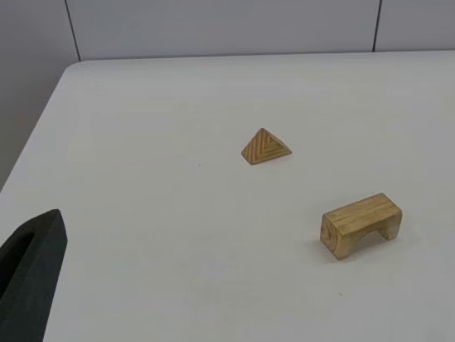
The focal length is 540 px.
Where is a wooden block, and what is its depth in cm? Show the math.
Location: (372, 214)
Opposite edges: (321, 241), (399, 209)
Apparent size = sqrt((399 - 321)^2 + (241 - 209)^2) = 84 px
Real size ≈ 6.9 cm
Depth = focal length * real size / apparent size = 540 * 6.9 / 84 = 44.4 cm
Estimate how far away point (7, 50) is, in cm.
71.5
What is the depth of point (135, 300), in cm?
41.3
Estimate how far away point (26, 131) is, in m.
0.80
